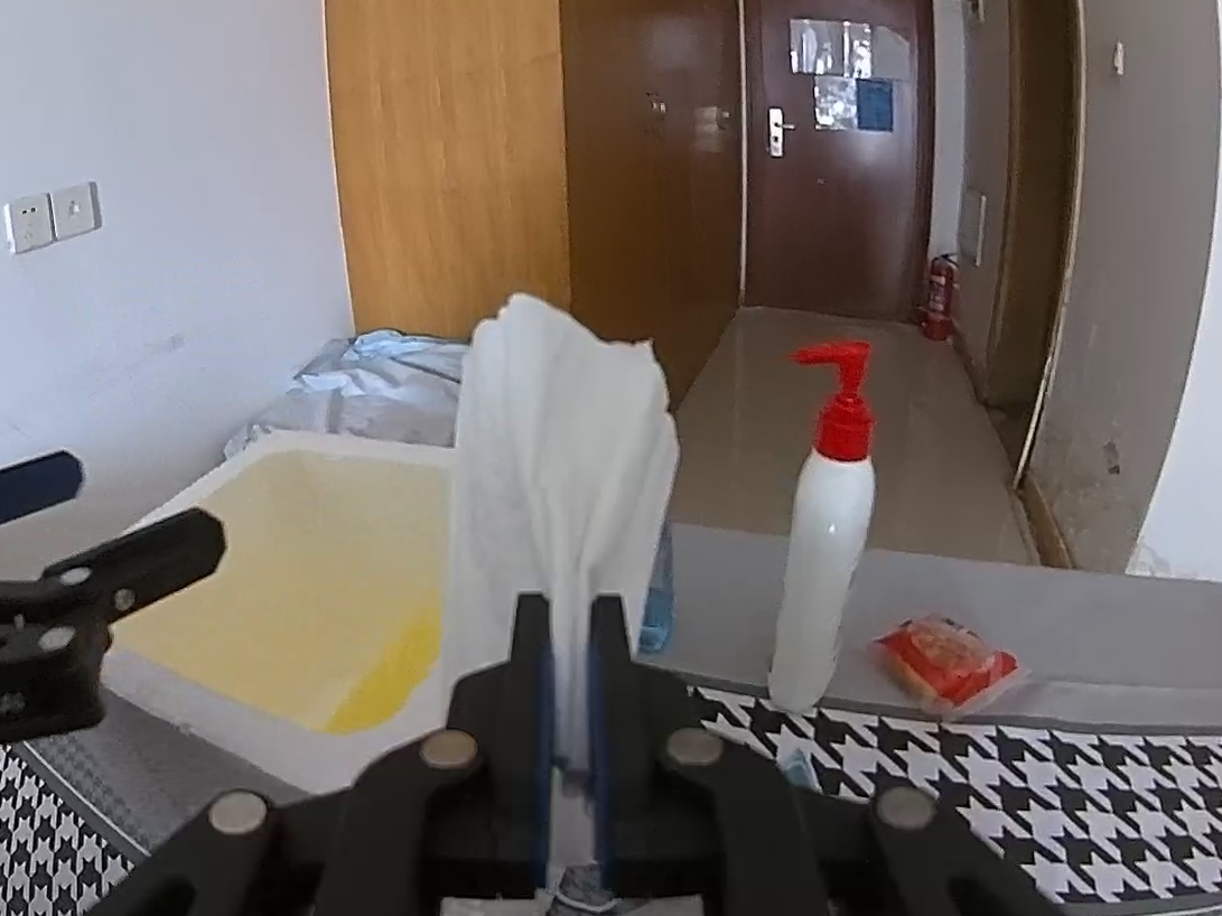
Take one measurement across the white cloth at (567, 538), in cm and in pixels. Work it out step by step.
Physical size ≈ 4.2 cm
Edges: (451, 512), (653, 558)
Size in pixels = √((653 - 451)² + (558 - 512)²) = 207 px
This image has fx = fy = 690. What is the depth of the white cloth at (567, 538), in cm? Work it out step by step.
Depth = focal length · physical size / size in pixels = 690 · 4.2 / 207 = 14.0 cm
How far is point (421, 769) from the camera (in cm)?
7.3
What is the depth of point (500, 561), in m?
0.130
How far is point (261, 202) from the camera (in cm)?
129.0
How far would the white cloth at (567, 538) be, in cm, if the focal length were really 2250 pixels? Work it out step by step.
Depth = focal length · physical size / size in pixels = 2250 · 4.2 / 207 = 45.7 cm
